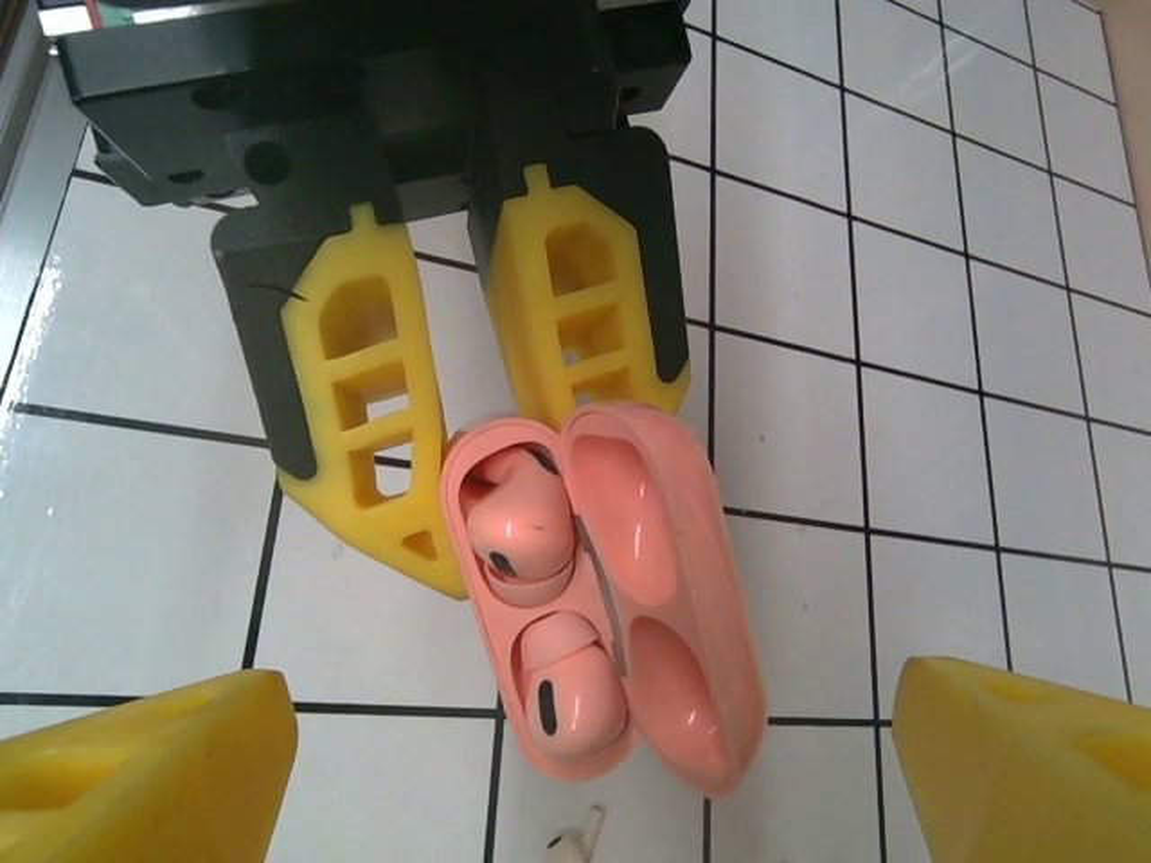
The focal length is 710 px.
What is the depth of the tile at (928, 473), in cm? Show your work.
True size: about 9.3 cm
Endpoints: (924, 384), (931, 535)
Size in the image = sqrt((931 - 924)^2 + (535 - 384)^2) = 151 px
Depth = focal length * true size / size in the image = 710 * 9.3 / 151 = 43.7 cm
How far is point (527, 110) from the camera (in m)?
0.10
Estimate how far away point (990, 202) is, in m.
0.50
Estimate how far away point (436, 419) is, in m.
0.11
